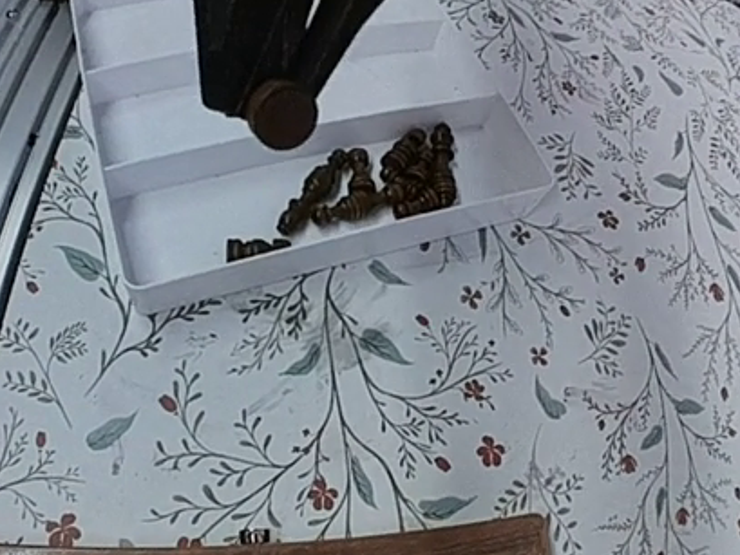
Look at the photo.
Of the point at 368,396 and the point at 699,40, the camera is closer to the point at 368,396.
Measured from the camera, the farther of the point at 156,286 and the point at 433,123 is the point at 433,123.
In this image, the depth of the point at 15,67 is roughly 371 mm.
The direct distance between the point at 433,123 and the point at 699,40 works out to 399 mm.
